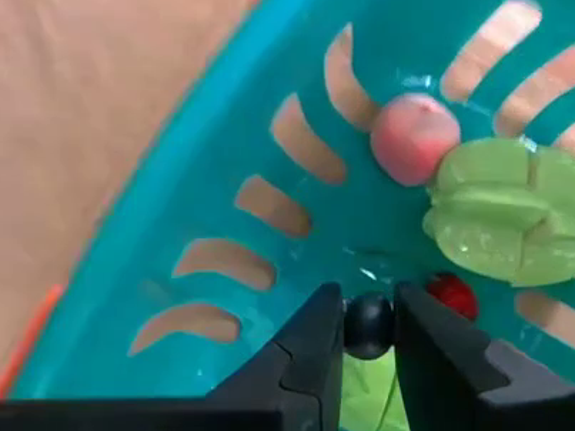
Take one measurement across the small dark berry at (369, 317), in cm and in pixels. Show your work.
Real size ≈ 1.5 cm
Opposite edges: (369, 293), (369, 360)
Apparent size = 360 − 293 = 67 px
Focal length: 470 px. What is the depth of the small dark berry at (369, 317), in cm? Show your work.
Depth = focal length × real size ÷ apparent size = 470 × 1.5 ÷ 67 = 10.5 cm
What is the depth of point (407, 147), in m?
0.172
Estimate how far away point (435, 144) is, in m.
0.169
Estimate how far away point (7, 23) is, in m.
0.189
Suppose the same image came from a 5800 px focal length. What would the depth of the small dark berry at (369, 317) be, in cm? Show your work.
Depth = focal length × real size ÷ apparent size = 5800 × 1.5 ÷ 67 = 129.9 cm
